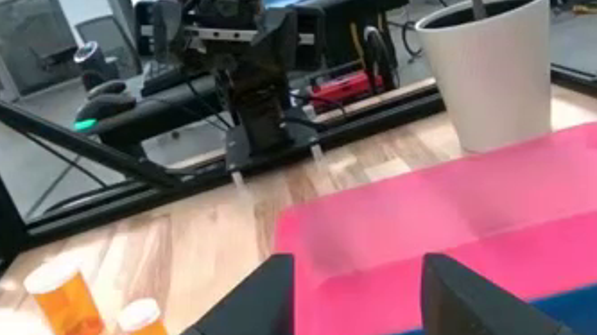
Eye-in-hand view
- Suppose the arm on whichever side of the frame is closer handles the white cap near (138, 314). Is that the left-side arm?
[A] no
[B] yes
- B
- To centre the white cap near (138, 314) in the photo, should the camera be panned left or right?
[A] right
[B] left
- B
